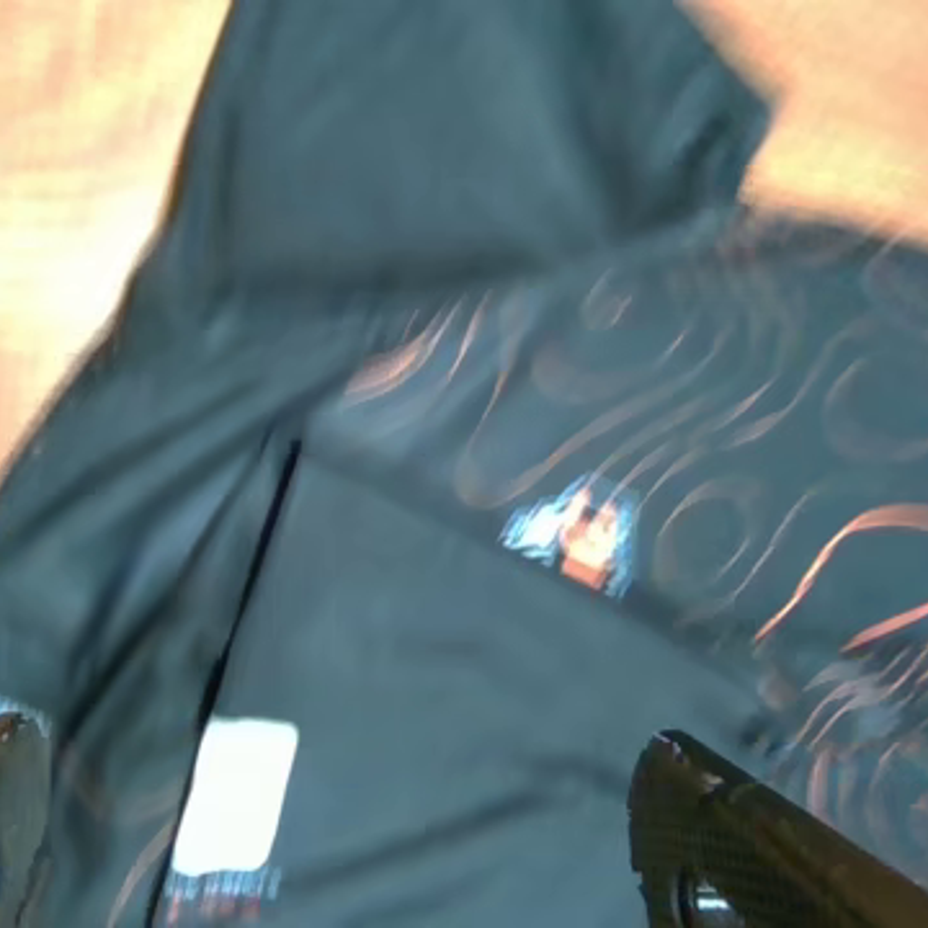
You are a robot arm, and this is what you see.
width of the white label at pixel (248, 746)? I need it in cm.
2.7
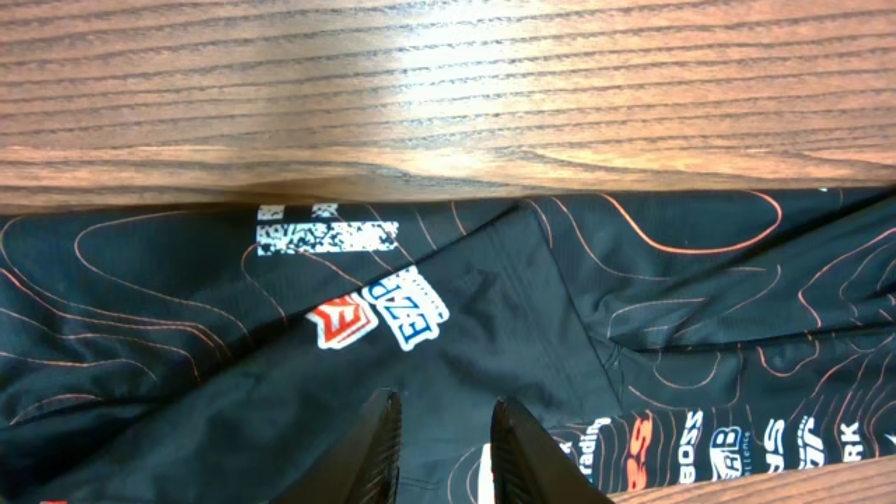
width of the small red-and-white logo at pixel (343, 317)? I need it in cm.
2.3
